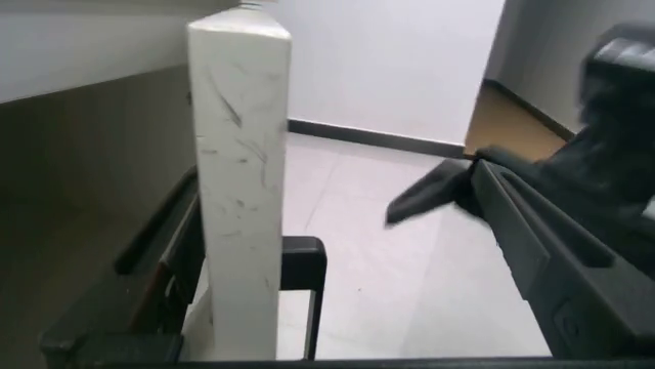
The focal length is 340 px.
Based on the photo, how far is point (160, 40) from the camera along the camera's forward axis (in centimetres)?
31.8

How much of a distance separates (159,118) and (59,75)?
0.660ft

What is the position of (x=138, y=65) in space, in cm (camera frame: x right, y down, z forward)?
(-17.1, -11.3, 30.3)

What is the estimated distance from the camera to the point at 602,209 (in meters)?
0.152

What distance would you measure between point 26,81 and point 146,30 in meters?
0.123

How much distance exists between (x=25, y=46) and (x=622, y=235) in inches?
12.79

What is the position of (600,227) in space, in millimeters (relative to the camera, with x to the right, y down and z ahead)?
(129, 18, 155)

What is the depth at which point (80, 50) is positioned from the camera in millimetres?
230

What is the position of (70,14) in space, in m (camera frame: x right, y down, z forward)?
(-0.163, -0.111, 0.211)

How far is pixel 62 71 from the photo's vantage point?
0.221m

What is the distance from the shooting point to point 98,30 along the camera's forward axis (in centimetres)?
24.1

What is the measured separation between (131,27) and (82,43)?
0.180 feet

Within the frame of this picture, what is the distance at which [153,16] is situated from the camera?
11.47 inches

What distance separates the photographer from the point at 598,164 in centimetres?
15.6

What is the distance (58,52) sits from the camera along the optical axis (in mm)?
214

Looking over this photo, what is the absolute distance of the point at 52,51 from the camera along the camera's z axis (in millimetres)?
209
